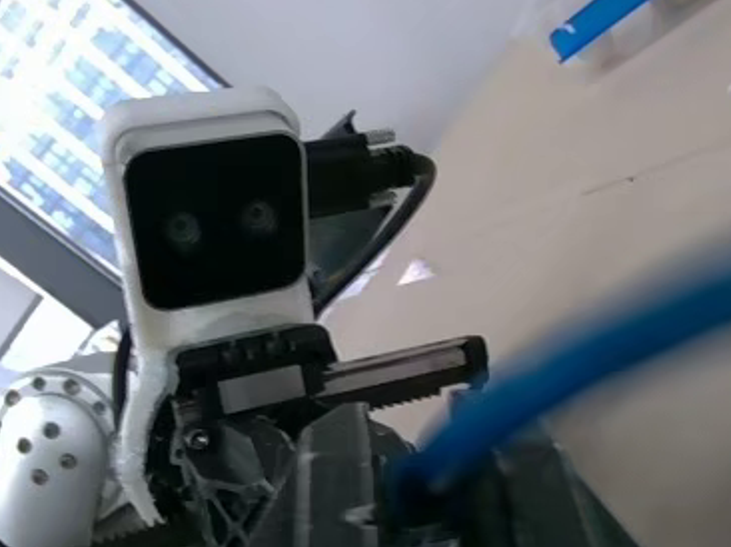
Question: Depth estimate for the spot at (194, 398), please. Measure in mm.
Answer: Estimated at 183 millimeters.

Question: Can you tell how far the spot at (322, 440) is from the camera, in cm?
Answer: 8.1 centimeters, roughly.

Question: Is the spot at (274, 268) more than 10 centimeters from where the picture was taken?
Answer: yes

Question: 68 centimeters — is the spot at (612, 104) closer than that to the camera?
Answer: yes

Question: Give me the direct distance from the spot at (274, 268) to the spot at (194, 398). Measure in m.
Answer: ~0.038 meters

